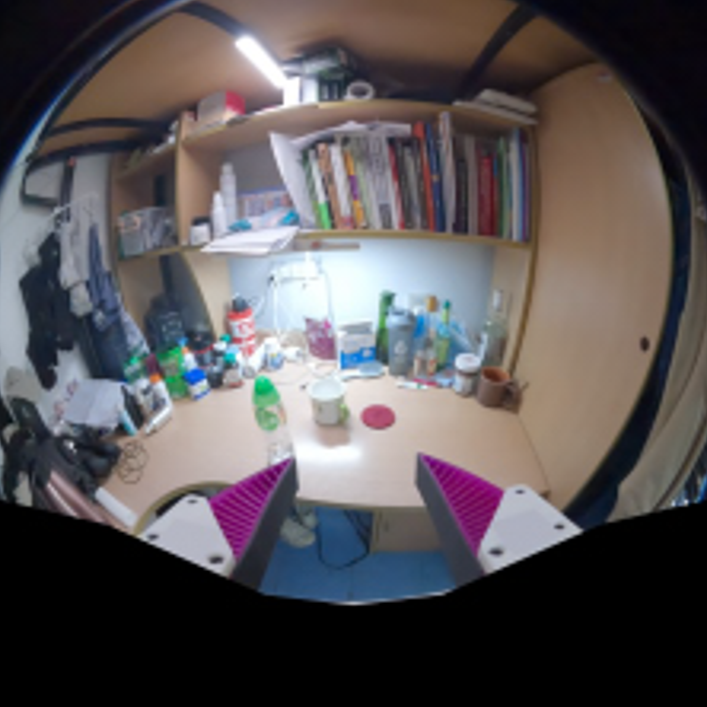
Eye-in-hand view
Q: Where in the image can you see the bookshelf?
A: (412, 183)
Q: The white cup is it farther from camera than the spot at pixel (396, 578)? (Y/N)
A: N
Q: What's the length of the vector from the spot at pixel (485, 335) to the green bottle at pixel (265, 402) in metres? Just the number.
A: 0.662
Q: Find a light wooden corner desk and give the pixel.
A: (348, 453)
